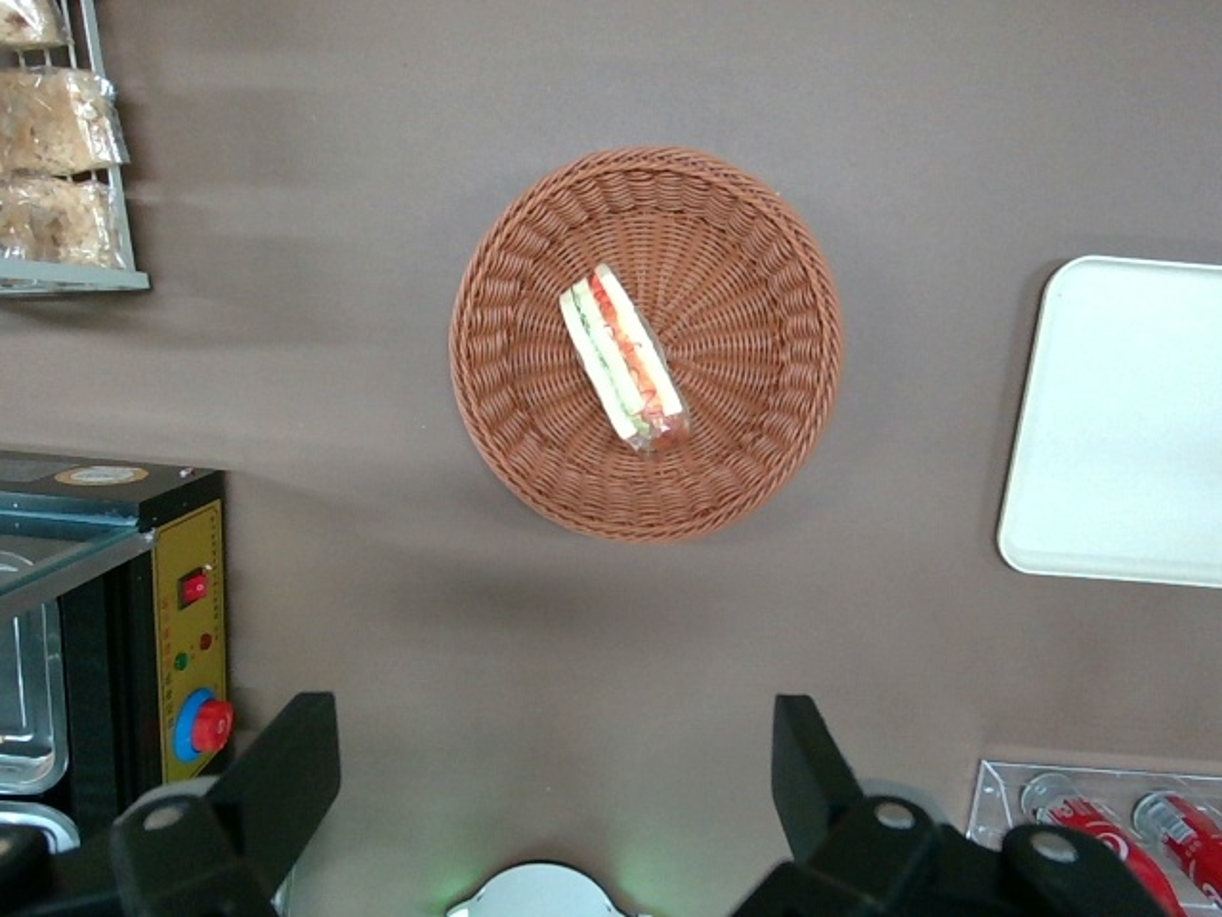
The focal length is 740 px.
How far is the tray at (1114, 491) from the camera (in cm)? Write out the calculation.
Actual size ~ 26.5 cm
Opposite edges: (1108, 577), (1131, 260)
Size in the image = sqrt((1131 - 1108)**2 + (577 - 260)**2) = 318 px
Distance from the camera = focal length * actual size / size in the image = 740 * 26.5 / 318 = 61.7 cm
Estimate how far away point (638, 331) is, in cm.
52.2
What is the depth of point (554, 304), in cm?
58.7
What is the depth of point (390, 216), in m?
0.588
